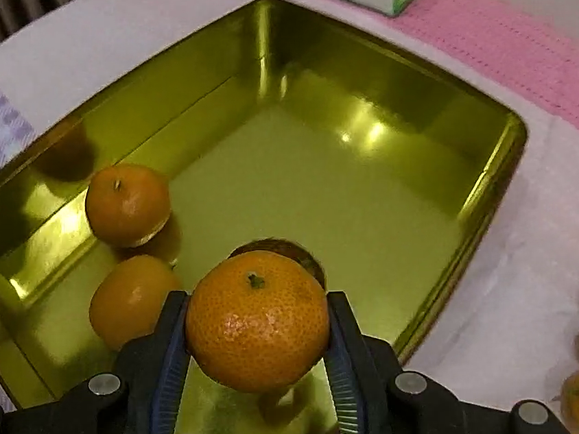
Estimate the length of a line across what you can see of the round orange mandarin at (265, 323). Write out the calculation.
Actual size ≈ 3.8 cm
Edge pixels: (217, 265), (308, 373)
Apparent size = √((308 − 217)² + (373 − 265)²) = 141 px
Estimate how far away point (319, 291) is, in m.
0.111
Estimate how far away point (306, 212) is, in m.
0.205
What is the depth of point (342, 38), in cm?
22.8
